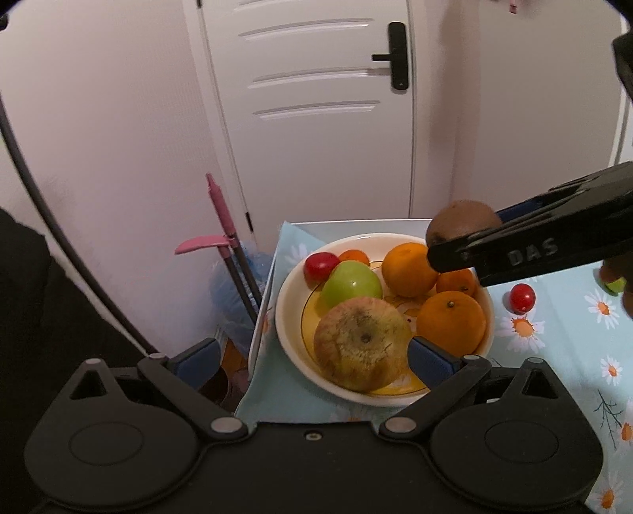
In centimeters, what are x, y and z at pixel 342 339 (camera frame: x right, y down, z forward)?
(2.0, 4.5, 19.9)

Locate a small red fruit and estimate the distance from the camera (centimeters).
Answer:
[522, 299], 25.5 centimeters

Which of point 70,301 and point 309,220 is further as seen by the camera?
point 309,220

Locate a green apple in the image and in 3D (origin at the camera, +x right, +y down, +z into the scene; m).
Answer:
(352, 283), at (0.033, 0.009, 0.256)

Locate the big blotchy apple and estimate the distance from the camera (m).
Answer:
(362, 347), 0.196 m

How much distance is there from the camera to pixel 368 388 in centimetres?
19.7

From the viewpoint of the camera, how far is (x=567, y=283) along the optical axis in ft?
0.92

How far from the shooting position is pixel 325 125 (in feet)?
3.52

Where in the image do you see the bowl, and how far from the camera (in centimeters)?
(286, 316), 26.8 centimeters

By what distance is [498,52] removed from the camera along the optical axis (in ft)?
1.78

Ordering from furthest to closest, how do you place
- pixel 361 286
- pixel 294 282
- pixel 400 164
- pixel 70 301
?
pixel 400 164, pixel 70 301, pixel 294 282, pixel 361 286

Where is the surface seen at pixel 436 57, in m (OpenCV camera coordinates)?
(0.463, -0.817, 0.820)

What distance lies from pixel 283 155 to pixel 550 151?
3.287 feet

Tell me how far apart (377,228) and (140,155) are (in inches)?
28.10

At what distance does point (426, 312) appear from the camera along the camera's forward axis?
228 millimetres

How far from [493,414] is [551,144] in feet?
2.35

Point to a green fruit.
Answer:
(614, 284)

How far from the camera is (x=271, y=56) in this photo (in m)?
0.89

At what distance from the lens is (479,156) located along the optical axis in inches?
34.37

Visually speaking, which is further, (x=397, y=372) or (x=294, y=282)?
(x=294, y=282)

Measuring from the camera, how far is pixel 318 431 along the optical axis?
0.06m

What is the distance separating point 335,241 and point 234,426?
284mm
